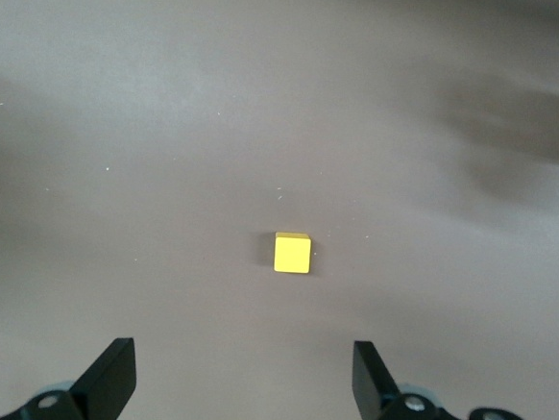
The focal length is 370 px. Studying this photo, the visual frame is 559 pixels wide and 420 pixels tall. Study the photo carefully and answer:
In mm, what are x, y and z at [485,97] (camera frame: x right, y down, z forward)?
(302, -165, 550)

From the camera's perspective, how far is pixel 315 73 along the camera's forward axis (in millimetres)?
548

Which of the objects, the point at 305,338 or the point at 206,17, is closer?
the point at 206,17

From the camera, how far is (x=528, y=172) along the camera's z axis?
1.839 feet

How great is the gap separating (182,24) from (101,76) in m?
0.144

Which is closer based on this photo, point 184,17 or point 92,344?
point 184,17

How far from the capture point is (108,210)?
1.877 feet

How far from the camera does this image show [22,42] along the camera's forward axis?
547 mm

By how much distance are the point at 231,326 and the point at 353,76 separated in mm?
426

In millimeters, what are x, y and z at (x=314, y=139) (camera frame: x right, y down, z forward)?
(52, -105, 558)

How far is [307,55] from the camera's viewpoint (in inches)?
21.47

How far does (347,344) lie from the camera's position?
1.943ft

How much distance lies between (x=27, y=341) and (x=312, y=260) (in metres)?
0.488

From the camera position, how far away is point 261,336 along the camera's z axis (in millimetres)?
592

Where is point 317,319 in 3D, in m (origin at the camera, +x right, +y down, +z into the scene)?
(0.060, 0.174, 0.588)

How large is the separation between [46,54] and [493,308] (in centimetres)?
78.7

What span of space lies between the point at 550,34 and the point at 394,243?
0.372m

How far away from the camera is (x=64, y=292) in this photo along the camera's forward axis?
0.587m

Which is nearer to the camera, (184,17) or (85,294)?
(184,17)

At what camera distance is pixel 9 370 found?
602mm

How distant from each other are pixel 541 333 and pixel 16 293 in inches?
33.16
